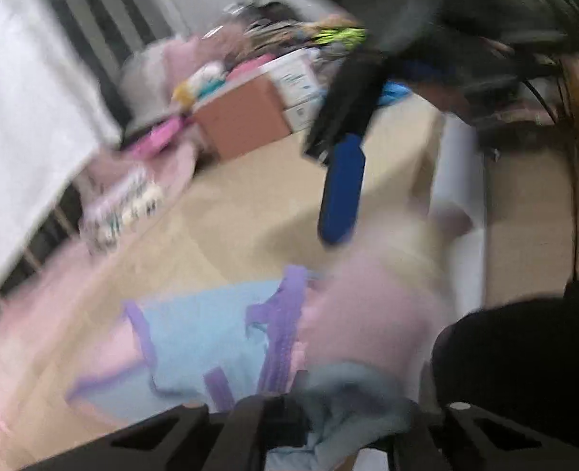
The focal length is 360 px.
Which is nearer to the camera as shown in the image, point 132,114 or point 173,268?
point 173,268

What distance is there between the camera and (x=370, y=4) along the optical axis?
15.0cm

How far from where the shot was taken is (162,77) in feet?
2.79

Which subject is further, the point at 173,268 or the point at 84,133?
the point at 84,133

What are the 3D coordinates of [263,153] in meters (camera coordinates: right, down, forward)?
(-0.049, -0.149, 0.630)

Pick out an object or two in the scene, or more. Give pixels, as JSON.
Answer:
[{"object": "white cloth", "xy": [2, 133]}]

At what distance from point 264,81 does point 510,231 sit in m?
1.00

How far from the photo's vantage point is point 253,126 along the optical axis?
2.193 feet

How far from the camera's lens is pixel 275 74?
0.60m

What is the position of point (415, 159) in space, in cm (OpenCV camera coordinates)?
(11.8, -7.5, 31.9)

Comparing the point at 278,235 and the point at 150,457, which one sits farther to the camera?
the point at 278,235

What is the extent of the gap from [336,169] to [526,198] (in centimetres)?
140.3

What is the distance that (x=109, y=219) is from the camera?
591 millimetres

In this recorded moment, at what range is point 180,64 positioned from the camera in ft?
2.57

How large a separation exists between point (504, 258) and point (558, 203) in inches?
15.77

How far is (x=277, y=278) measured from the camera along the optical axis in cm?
25.5

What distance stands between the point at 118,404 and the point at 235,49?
0.79 m

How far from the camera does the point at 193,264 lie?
361 mm
